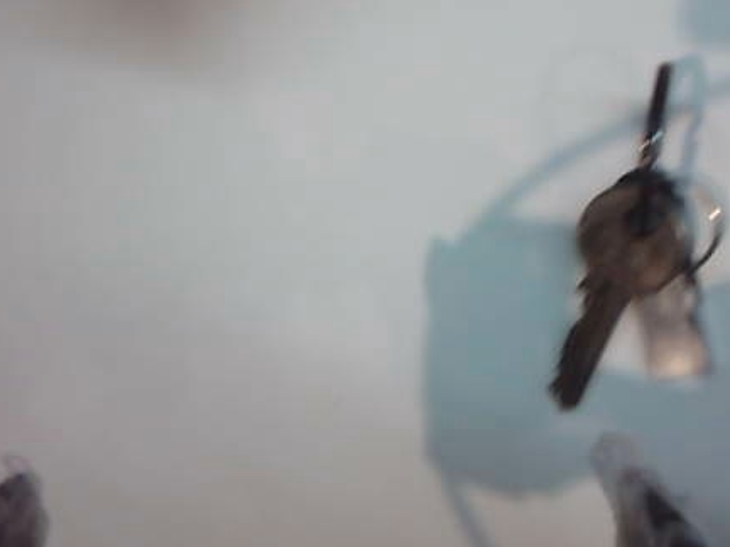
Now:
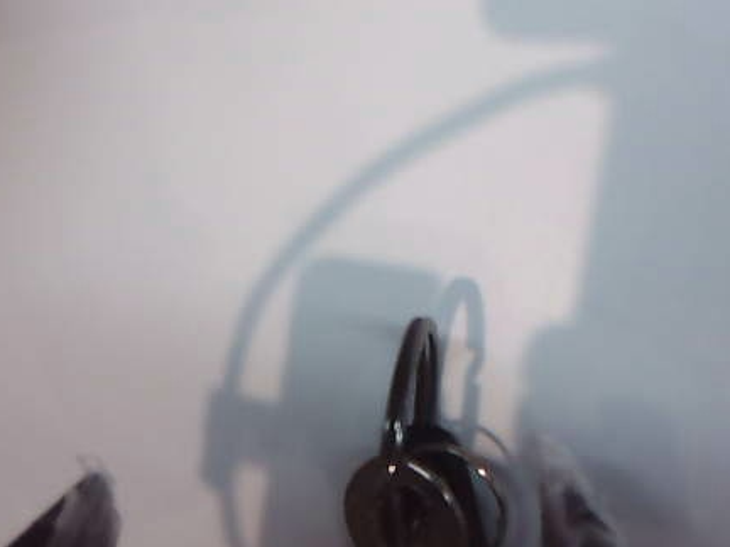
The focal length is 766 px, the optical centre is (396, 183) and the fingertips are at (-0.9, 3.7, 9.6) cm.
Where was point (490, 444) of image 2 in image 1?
[706, 184]
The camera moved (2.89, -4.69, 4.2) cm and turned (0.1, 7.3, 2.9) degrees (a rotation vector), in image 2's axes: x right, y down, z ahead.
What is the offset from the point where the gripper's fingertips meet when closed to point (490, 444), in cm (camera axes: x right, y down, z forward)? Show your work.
Match in image 1: (706, 184)
Lens distortion: small
With the camera's turn undone = (706, 184) rotated by (-0.1, -7.3, -2.9) degrees = (597, 173)
Parallax in y = 173 − 444 = -271 px
Pixels from centre = 173 − 183 = -10 px
Depth = (focal length × move down − pixels from centre × move ahead) / parallax = (766 × (-4.69) − (-10) × 4.2) / (-271) = (-3592.54 − (-42)) / (-271) = -3550.54 / (-271) = 13.1 cm
Right of the camera = (x − centre x) × depth / focal length = (490 − 396) × 13.1 / 766 = 1.6 cm
Down from the camera = (y − centre y) × depth / focal length = (444 − 183) × 13.1 / 766 = 4.5 cm
Offset = (right, down, depth) − fingertips = (1.6, 4.5, 13.1) − (-0.9, 3.7, 9.6) = (2.5, 0.8, 3.5) cm
Between the fingers? no
